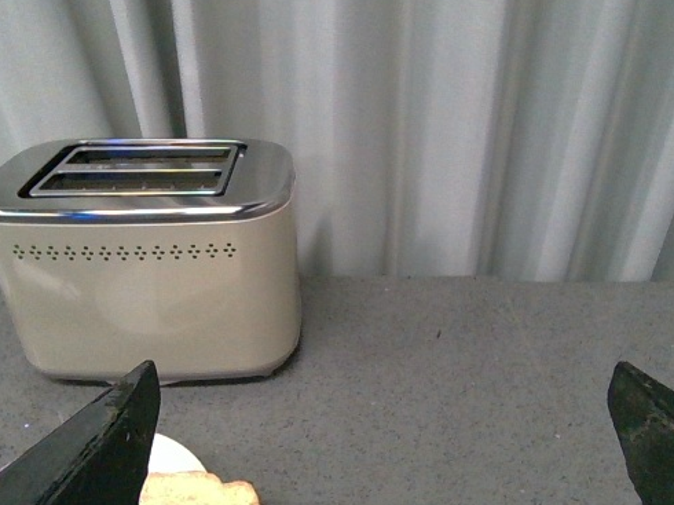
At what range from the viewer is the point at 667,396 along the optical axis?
3.45 inches

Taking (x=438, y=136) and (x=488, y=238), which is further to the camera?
(x=488, y=238)

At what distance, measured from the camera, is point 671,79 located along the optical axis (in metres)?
0.557

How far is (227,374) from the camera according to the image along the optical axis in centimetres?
48.3

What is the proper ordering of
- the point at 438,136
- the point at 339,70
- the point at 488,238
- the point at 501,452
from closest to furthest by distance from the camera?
the point at 501,452 → the point at 339,70 → the point at 438,136 → the point at 488,238

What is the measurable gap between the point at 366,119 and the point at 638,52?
28.0 cm

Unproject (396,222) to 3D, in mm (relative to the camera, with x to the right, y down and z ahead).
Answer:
(73, -37, 674)

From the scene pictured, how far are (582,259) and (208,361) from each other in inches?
18.38

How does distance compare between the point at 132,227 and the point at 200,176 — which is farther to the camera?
the point at 200,176

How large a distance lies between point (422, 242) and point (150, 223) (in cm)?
36.4

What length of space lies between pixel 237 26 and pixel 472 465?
0.469m

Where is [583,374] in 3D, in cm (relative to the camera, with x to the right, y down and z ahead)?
(22.9, 11.4, 50.8)

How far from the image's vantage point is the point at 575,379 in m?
0.505

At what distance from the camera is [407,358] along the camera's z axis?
1.732 ft

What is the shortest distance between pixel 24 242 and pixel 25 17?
0.234 meters

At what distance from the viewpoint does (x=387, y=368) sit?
0.516m

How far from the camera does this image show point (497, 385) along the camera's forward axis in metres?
0.497

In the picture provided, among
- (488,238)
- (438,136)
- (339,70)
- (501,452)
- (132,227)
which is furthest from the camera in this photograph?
(488,238)

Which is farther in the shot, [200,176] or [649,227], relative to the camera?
[649,227]

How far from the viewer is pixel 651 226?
2.044 ft

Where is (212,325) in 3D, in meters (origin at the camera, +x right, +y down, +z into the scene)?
(-0.103, 0.060, 0.450)

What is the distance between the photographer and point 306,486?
1.333ft

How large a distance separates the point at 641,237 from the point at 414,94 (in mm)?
310
